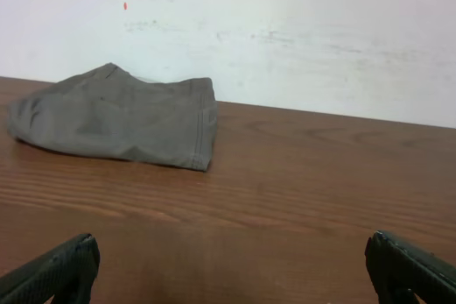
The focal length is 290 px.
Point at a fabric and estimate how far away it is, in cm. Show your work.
Pixel: (105, 115)
Opposite edges: (18, 100), (216, 124)
Apparent size = sqrt((216 - 18)^2 + (124 - 100)^2) = 199 px
True size ≈ 28.7 cm
Depth = focal length * true size / apparent size = 290 * 28.7 / 199 = 41.8 cm
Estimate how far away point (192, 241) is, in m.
0.29
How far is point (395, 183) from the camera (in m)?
0.43
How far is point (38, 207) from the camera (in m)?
0.30
